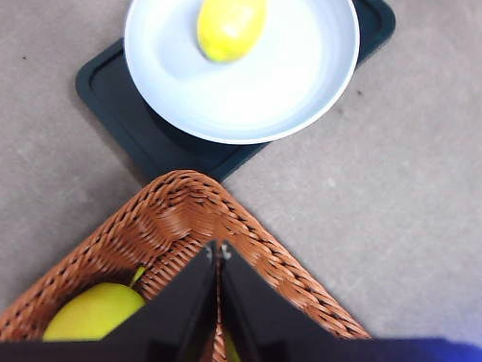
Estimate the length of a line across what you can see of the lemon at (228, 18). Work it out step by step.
Physical size ≈ 5.6 cm
Edge pixels: (198, 18), (265, 18)
Size in pixels = 265 - 198 = 67 px
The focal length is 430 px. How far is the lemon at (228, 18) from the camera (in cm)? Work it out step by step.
Distance from the camera = focal length * physical size / size in pixels = 430 * 5.6 / 67 = 35.9 cm
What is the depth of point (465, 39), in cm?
40.1
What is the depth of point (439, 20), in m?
0.408
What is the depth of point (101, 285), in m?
0.300
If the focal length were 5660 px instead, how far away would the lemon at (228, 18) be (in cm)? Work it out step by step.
Distance from the camera = focal length * physical size / size in pixels = 5660 * 5.6 / 67 = 473.1 cm
